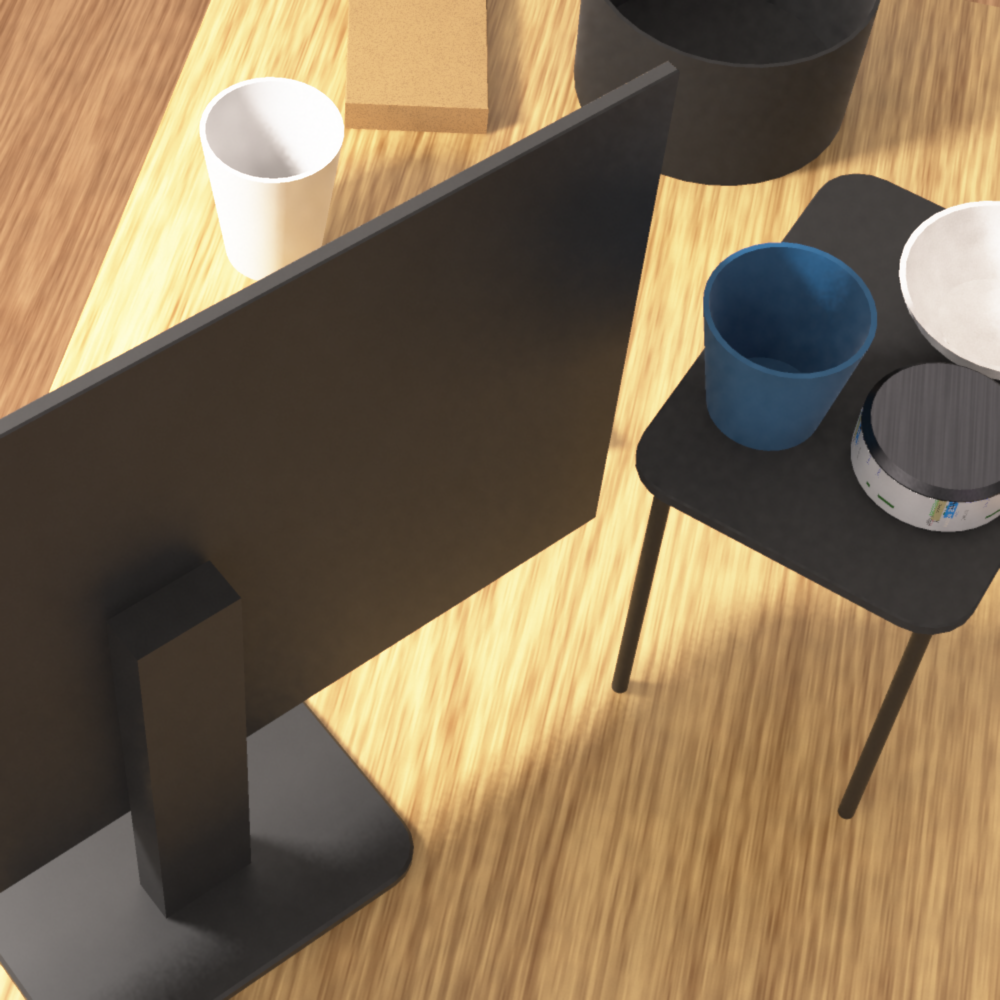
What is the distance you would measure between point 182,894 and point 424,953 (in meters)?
0.134

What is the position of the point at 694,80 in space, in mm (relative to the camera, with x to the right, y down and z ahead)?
(126, -272, 1493)

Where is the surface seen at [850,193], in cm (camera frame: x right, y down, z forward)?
(19.1, -16.7, 125.8)

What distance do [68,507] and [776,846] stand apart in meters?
0.521

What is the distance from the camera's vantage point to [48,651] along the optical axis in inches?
39.63

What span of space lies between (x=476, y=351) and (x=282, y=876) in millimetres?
343

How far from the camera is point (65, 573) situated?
970 millimetres

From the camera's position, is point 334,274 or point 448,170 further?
point 448,170

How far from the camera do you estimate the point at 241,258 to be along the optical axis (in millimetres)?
1481

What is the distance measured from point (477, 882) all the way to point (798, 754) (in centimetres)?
20.4

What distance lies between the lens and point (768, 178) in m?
1.576

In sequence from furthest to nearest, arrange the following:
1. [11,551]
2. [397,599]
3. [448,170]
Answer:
[448,170] > [397,599] > [11,551]

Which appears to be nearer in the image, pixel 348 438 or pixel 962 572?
pixel 348 438

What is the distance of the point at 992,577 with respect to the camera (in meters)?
1.121

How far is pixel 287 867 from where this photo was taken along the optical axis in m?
1.251

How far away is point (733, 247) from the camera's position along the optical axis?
1.542m

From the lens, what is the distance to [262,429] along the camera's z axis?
0.992 m
